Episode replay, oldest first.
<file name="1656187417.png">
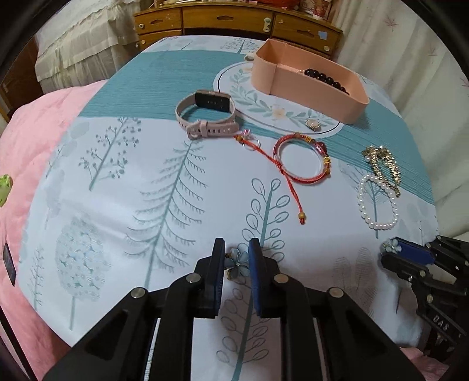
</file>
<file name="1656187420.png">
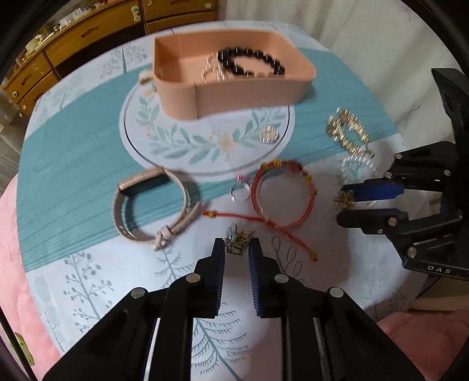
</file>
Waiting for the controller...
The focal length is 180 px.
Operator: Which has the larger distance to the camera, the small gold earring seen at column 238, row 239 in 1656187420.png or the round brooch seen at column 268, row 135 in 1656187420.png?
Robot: The round brooch is deeper.
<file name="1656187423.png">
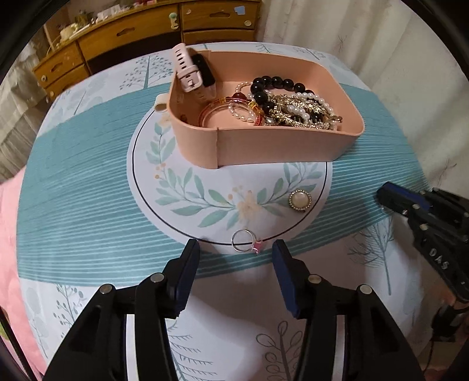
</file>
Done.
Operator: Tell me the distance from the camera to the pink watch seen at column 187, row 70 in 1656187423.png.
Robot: Roughly 0.125 m.
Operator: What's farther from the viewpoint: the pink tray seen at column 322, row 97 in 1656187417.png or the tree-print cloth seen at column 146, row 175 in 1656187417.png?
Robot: The pink tray is further.
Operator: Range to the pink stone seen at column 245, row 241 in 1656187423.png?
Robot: Roughly 0.131 m from the viewpoint.
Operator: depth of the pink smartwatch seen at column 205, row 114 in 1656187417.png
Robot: Roughly 0.193 m from the viewpoint.
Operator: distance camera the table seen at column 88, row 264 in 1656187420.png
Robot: It's roughly 0.122 m from the lens.
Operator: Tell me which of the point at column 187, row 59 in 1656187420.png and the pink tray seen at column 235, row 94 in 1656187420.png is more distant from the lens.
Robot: The point at column 187, row 59 in 1656187420.png is further.
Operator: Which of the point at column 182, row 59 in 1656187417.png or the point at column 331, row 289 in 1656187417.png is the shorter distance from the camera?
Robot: Should be the point at column 331, row 289 in 1656187417.png.
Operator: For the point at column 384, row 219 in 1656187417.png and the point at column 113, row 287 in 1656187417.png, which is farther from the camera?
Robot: The point at column 384, row 219 in 1656187417.png, by depth.
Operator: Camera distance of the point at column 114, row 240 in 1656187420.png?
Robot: 0.132 m from the camera.
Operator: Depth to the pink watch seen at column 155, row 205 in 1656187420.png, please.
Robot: 0.144 m, roughly.
